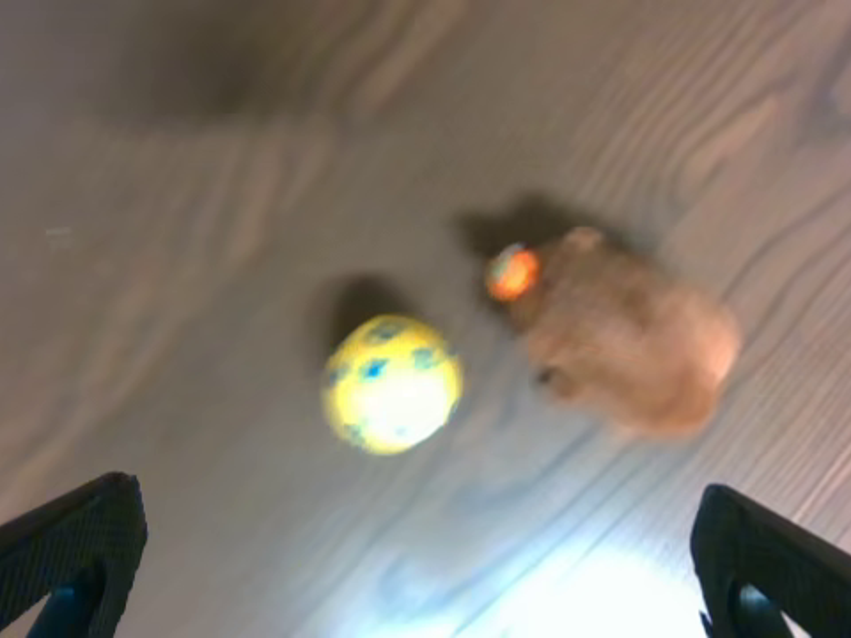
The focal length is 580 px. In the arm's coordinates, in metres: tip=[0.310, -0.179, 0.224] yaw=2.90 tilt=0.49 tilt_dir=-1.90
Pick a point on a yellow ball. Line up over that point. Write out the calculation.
Yellow ball: pixel (392, 373)
Spot straight below the gripper: (394, 413)
Error right in the image ≈ -0.001 m
Error up in the image ≈ 0.018 m
Image right, in the arm's axes = (cos(yaw), sin(yaw)) = (cos(2.90), sin(2.90)) = (-0.971, 0.239)
Image up, in the arm's axes = (-sin(yaw), cos(yaw)) = (-0.239, -0.971)
Move = error right × image right + error up × image up = -0.001 × (-0.971, 0.239) + 0.018 × (-0.239, -0.971) = (-0.003, -0.018) m
Target = tip + move = (0.310, -0.179) + (-0.003, -0.018) = (0.307, -0.197) m
Length of the move = √((-0.003)² + (-0.018)²) = 0.018 m
Lined up before moving (within 0.02 m)? 0.018 < 0.02, so yes
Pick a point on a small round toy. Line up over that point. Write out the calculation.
Small round toy: pixel (515, 268)
Spot straight below the gripper: (394, 413)
Error right in the image ≈ 0.061 m
Error up in the image ≈ 0.071 m
Image right, in the arm's axes = (cos(yaw), sin(yaw)) = (cos(2.90), sin(2.90)) = (-0.971, 0.239)
Image up, in the arm's axes = (-sin(yaw), cos(yaw)) = (-0.239, -0.971)
Move = error right × image right + error up × image up = 0.061 × (-0.971, 0.239) + 0.071 × (-0.239, -0.971) = (-0.076, -0.054) m
Target = tip + move = (0.310, -0.179) + (-0.076, -0.054) = (0.234, -0.233) m
Length of the move = √((-0.076)² + (-0.054)²) = 0.093 m
Lined up before moving (within 0.02 m)? 0.093 ≥ 0.02, so no
